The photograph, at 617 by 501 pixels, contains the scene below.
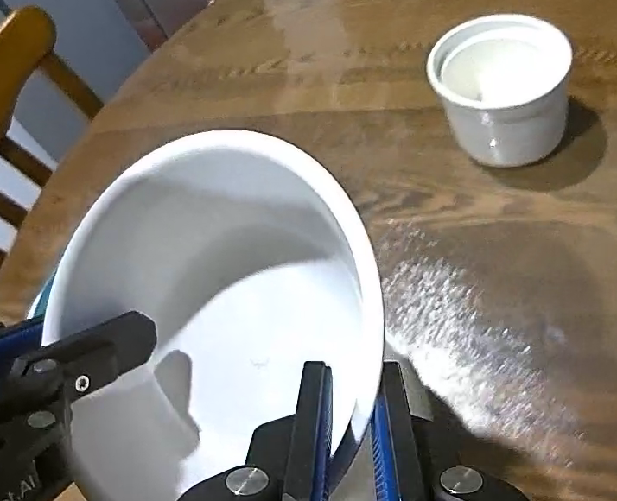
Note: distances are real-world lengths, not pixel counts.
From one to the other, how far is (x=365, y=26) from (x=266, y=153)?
36.5 cm

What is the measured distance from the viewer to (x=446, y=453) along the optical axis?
0.289ft

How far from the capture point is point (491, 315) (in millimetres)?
260

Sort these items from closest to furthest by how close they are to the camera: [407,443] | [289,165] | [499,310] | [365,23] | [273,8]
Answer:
[407,443] < [289,165] < [499,310] < [365,23] < [273,8]

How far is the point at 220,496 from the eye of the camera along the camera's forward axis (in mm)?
77

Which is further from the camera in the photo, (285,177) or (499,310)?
(499,310)

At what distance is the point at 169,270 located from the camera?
0.588 feet

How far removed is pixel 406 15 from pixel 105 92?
47.53 inches

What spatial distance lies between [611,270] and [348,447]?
206mm

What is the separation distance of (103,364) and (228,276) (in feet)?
0.17

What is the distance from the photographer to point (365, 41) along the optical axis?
0.43 m

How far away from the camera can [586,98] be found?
311 mm

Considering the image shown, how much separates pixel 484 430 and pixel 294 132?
0.26 metres

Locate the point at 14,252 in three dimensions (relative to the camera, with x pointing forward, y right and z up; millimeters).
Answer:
(477, -296, -3)

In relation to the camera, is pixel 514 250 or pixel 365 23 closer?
pixel 514 250

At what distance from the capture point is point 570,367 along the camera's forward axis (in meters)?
0.23

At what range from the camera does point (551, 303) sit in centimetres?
25.0

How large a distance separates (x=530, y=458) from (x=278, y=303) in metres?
0.14

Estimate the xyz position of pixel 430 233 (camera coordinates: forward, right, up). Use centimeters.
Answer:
(30.2, 7.0, 1.0)

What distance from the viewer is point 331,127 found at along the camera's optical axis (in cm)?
38.8

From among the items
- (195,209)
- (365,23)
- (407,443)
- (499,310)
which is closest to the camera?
(407,443)

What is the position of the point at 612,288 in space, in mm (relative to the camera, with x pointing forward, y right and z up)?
(239, 154, -20)

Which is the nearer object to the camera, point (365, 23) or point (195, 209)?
point (195, 209)
